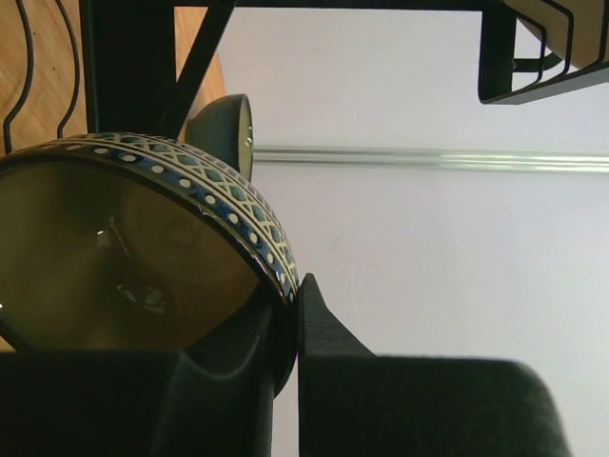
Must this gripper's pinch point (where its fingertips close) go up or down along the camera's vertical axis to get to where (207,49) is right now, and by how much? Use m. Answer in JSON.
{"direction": "up", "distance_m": 0.108}

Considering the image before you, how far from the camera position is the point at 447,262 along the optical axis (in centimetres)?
73.8

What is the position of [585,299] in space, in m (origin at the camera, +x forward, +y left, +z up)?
(0.702, -0.488, -0.123)

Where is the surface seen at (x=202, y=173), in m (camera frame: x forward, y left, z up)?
(0.106, 0.026, 0.014)

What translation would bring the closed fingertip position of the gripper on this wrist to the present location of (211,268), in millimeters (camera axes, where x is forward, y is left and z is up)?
(2, 29, 4)

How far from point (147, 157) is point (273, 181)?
725 millimetres

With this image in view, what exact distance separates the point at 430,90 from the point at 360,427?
76.2 cm

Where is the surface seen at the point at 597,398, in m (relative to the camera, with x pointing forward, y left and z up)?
(0.623, -0.452, -0.262)

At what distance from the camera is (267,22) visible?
603 mm

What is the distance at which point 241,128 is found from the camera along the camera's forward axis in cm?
46.5

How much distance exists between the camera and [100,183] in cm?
13.9

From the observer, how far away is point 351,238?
2.494 feet

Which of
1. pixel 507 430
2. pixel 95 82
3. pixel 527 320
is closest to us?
pixel 507 430

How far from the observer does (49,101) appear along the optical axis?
0.219 meters

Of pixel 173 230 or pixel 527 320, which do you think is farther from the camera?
pixel 527 320

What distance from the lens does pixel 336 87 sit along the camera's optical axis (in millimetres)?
706

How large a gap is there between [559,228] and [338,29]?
0.551 m

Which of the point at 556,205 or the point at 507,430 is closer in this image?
the point at 507,430

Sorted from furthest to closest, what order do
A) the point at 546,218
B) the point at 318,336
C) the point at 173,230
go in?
1. the point at 546,218
2. the point at 173,230
3. the point at 318,336

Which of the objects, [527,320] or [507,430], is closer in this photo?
[507,430]

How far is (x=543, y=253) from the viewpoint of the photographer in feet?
2.447

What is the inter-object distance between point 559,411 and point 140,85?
71.5 cm

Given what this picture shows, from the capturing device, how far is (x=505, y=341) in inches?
26.32

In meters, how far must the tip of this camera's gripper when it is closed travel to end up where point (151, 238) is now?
0.054

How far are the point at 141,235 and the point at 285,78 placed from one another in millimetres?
599

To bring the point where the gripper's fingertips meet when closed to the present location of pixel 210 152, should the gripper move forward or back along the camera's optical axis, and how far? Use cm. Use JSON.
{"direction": "forward", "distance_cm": 31.3}
